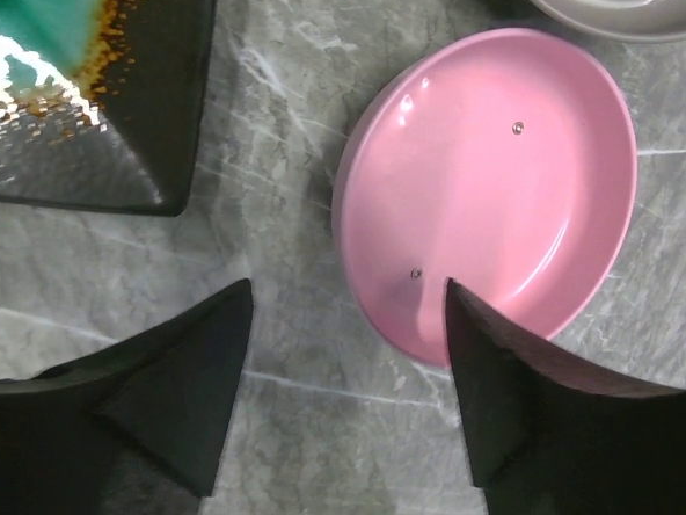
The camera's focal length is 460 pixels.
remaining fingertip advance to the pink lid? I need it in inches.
1.8in.
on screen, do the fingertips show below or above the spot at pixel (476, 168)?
Below.
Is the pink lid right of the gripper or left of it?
Right.
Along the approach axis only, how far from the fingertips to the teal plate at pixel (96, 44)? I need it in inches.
0.8in.
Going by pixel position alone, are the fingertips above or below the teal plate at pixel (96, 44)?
Below.
